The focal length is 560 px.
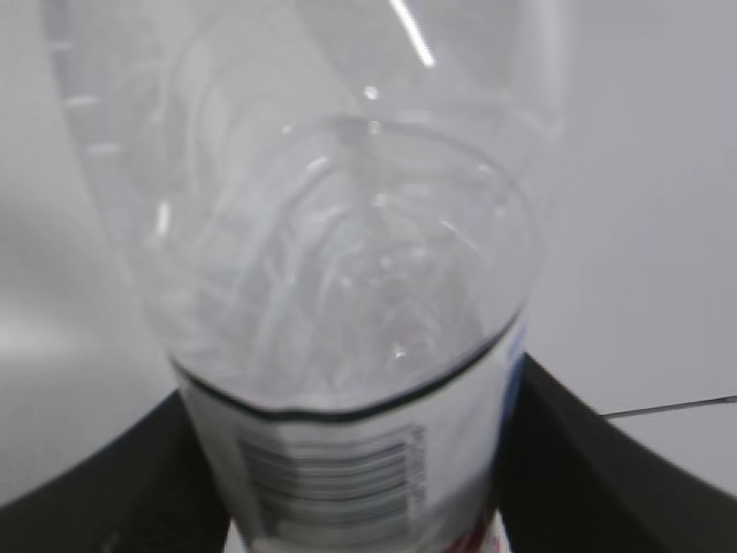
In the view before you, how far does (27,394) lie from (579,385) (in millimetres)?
222

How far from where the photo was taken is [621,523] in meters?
0.06

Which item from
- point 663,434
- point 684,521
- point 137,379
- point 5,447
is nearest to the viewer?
point 684,521

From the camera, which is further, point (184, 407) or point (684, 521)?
point (184, 407)

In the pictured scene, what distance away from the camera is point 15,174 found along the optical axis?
0.20m

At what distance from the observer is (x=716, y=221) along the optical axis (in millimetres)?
240

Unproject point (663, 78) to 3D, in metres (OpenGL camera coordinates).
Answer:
(0.119, 0.073, -0.233)

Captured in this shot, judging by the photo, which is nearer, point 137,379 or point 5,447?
point 5,447

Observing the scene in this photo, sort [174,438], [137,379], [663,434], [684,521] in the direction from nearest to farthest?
[684,521] → [174,438] → [137,379] → [663,434]

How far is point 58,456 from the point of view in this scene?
0.646 ft

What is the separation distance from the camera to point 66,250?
0.21 m

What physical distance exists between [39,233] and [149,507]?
0.17 metres

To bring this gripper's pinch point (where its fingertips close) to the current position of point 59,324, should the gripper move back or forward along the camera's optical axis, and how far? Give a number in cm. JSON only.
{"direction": "forward", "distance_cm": 8.6}

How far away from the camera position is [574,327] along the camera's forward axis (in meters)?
0.26

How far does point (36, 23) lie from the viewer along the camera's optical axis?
8.98 inches

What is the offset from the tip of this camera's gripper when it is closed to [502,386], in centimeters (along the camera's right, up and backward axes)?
(2.4, 0.3, 2.1)

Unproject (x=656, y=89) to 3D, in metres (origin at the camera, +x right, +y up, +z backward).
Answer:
(0.117, 0.069, -0.234)

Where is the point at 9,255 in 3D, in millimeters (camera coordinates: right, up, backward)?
(-123, 1, -193)

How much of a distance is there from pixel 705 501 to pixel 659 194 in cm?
20.2

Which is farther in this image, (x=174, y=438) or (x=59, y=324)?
(x=59, y=324)

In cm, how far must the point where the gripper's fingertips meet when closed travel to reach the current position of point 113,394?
14.0

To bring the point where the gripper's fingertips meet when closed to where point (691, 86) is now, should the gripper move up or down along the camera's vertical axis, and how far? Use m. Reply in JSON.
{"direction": "up", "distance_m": 0.095}

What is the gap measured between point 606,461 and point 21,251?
0.646 feet

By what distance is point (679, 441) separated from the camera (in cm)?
26.2

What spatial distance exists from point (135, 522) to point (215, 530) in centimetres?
3.4

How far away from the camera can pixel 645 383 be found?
25.7 centimetres
